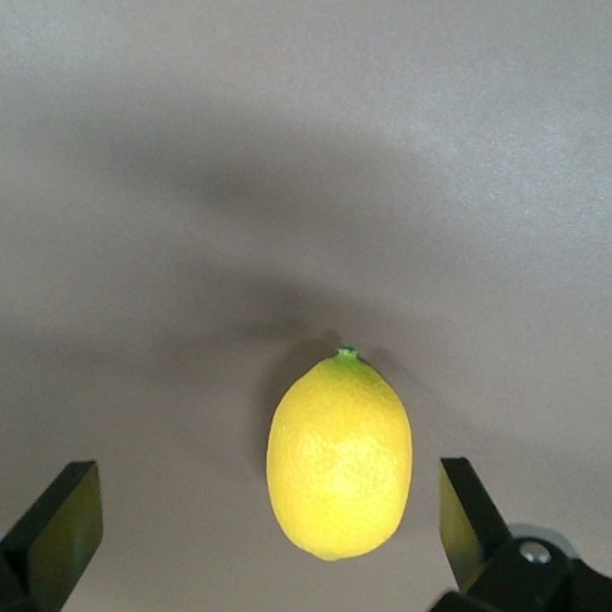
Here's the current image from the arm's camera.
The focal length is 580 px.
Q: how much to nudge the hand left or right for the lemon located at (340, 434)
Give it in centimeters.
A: right 2
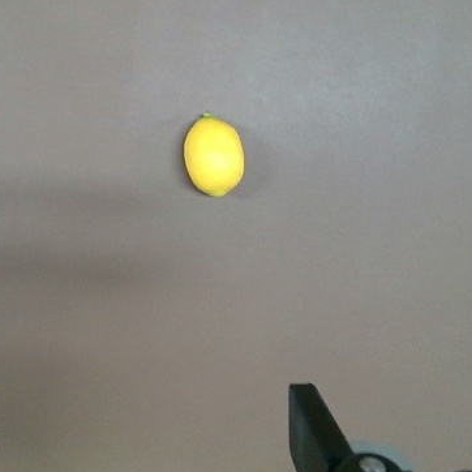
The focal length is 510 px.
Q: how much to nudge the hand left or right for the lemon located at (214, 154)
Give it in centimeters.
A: right 5
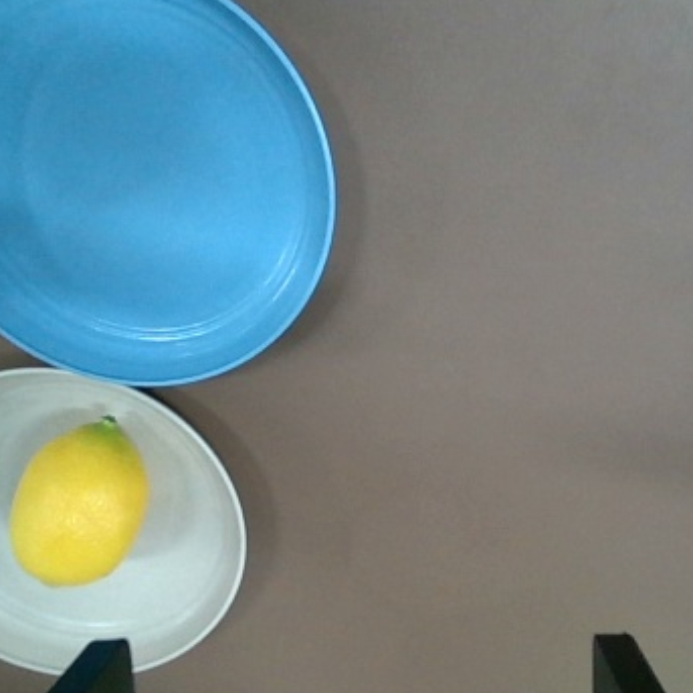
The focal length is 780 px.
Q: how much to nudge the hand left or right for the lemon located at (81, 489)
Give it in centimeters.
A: left 15
